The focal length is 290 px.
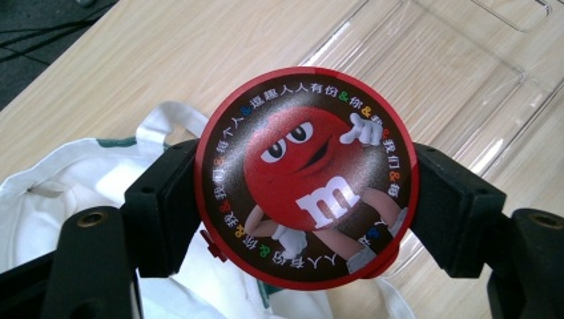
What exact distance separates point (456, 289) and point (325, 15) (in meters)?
0.312

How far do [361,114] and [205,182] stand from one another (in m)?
0.052

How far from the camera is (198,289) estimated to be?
27.8cm

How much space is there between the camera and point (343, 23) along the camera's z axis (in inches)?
12.73

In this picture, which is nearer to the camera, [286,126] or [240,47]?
[286,126]

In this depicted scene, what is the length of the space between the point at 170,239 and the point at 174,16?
34.9 centimetres

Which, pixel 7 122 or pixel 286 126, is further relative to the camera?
pixel 7 122

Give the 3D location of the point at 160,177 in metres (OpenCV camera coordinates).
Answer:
(-0.032, 0.005, 0.076)

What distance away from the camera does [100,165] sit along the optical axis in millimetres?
264

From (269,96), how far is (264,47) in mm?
263

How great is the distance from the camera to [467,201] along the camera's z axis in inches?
2.80

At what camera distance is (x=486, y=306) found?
25.9 cm

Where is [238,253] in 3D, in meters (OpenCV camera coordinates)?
(-0.013, 0.028, 0.086)

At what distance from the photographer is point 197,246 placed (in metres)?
0.284

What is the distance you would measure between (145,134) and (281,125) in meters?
0.178

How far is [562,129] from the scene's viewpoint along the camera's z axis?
28.2 centimetres

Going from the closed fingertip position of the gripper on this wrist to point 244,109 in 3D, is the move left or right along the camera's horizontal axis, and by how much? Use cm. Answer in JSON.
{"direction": "left", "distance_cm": 2.1}

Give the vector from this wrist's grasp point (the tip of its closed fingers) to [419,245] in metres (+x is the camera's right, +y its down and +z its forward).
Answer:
(0.121, 0.080, 0.163)

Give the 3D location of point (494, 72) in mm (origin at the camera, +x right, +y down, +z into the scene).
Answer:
(220, -91, 298)

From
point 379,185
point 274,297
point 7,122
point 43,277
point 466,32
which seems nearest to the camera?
point 43,277

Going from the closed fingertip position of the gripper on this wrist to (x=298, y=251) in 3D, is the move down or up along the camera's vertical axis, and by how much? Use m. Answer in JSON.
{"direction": "down", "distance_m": 0.025}

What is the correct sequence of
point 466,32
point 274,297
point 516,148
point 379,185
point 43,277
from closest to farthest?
point 43,277, point 379,185, point 274,297, point 516,148, point 466,32

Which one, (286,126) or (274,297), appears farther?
(274,297)

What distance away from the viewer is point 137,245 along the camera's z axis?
7.3cm

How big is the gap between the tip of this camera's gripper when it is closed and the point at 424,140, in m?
0.226

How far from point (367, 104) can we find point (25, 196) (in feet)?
0.963

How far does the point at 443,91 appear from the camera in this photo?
299 millimetres
